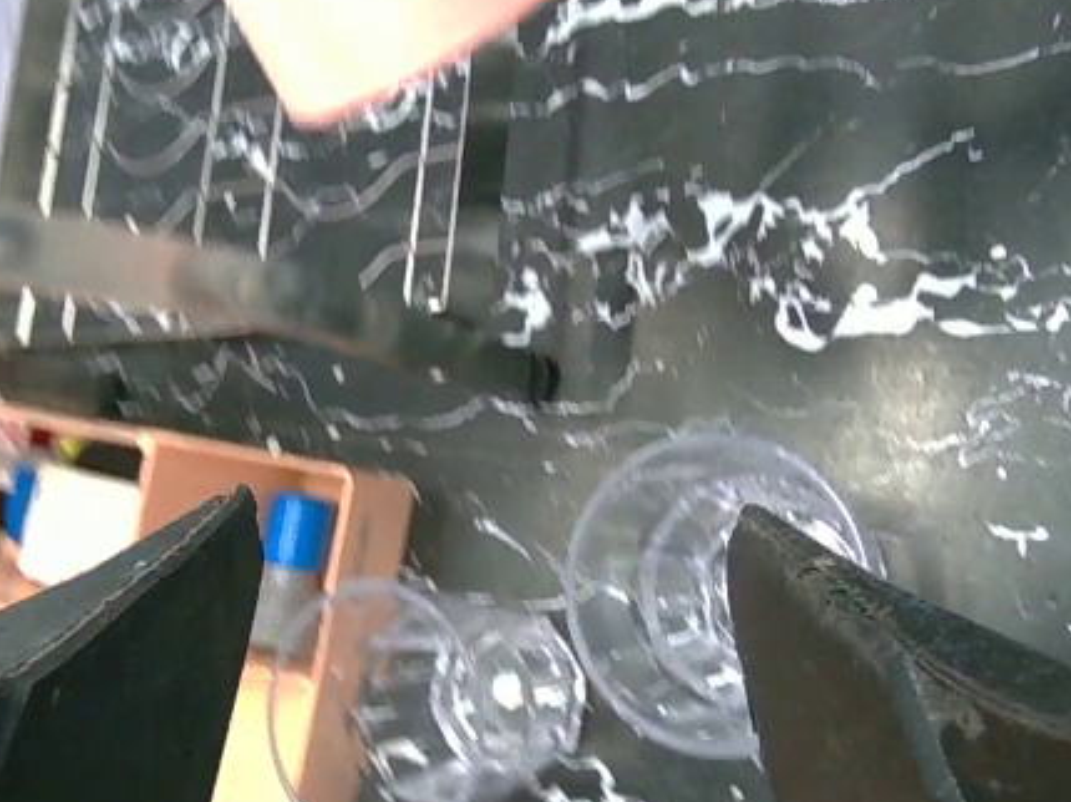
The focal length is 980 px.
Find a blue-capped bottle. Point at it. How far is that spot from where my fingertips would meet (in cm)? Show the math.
Where the fingertips would meet: at (487, 532), depth ≈ 14.9 cm
Blue-capped bottle: at (300, 531), depth ≈ 41.2 cm
Ahead = object depth - fingertip depth = 41.2 - 14.9 = 26.3 cm
Right of the fingertips ≈ -8.2 cm
Down from the fingertips ≈ 3.3 cm
Distance = sqrt(ahead^2 + right^2 + down^2) = sqrt(26.3^2 + (-8.2)^2 + 3.3^2) = 27.7 cm
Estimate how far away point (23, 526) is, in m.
0.504
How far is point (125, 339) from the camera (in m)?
0.529
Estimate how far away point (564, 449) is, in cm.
38.4
